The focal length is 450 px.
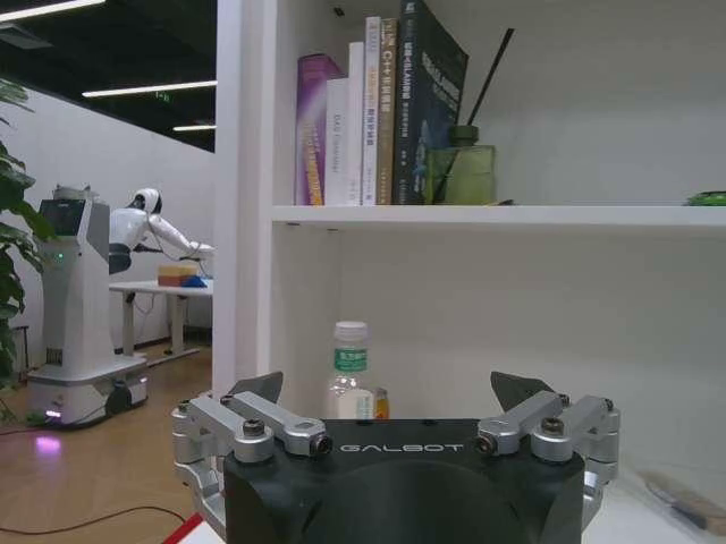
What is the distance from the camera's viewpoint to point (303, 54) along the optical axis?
606 millimetres

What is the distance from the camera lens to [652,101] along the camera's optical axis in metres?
0.627

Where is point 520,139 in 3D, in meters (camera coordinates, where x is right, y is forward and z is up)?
(0.240, 0.684, 0.210)

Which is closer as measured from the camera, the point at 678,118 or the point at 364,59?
the point at 364,59

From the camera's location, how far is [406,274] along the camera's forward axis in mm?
746

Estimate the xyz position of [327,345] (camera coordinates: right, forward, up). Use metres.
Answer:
(-0.060, 0.741, -0.114)

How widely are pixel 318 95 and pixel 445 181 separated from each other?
0.202 m

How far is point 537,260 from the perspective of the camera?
0.685 m

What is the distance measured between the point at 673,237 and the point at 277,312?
0.538 metres

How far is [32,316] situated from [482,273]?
12.048ft

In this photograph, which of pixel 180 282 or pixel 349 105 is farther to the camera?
pixel 180 282

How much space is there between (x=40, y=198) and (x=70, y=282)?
5.127 ft

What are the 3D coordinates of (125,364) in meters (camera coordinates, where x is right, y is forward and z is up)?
(-1.496, 2.791, -0.554)

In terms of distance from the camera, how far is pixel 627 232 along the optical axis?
21.30 inches

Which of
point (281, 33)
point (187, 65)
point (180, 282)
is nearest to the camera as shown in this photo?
point (281, 33)

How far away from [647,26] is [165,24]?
5.796m

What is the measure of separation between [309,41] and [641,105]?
1.576ft

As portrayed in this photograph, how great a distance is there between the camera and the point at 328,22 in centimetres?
68.1

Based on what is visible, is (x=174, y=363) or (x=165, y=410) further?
(x=174, y=363)

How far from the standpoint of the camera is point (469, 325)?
720 mm

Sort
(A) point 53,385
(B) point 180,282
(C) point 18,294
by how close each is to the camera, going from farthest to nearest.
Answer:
1. (B) point 180,282
2. (A) point 53,385
3. (C) point 18,294

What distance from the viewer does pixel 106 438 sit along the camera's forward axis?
2400 mm

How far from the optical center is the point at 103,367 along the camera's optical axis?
8.694 ft
